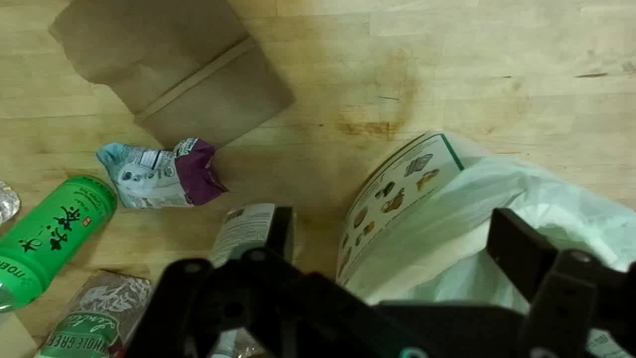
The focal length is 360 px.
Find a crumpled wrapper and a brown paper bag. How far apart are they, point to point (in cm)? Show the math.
Crumpled wrapper: pixel (154, 176), depth ≈ 39.5 cm
Brown paper bag: pixel (169, 65), depth ≈ 38.3 cm
Difference across the image ≈ 11.8 cm
Depth difference = 39.5 − 38.3 = 1.2 cm
Distance = √(difference across the image² + depth difference²) = √(11.8² + 1.2²) = 11.9 cm
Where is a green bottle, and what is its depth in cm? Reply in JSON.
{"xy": [54, 243], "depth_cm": 37.7}
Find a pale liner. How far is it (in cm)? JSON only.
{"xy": [561, 199], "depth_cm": 24.2}
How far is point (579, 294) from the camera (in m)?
0.091
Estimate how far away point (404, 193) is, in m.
0.346
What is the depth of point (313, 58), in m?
0.381
